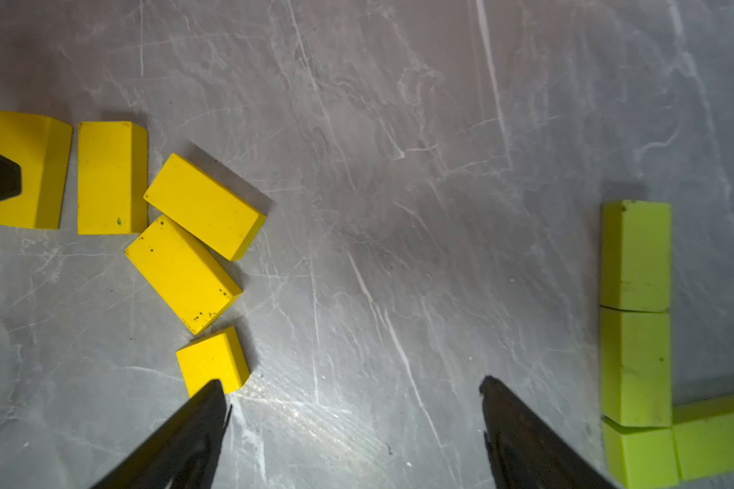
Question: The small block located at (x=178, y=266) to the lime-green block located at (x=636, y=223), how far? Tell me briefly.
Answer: Best guess: 0.268 metres.

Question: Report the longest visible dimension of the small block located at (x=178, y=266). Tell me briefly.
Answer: Around 0.062 metres long.

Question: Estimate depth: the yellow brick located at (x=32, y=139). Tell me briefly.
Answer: Maybe 0.165 metres.

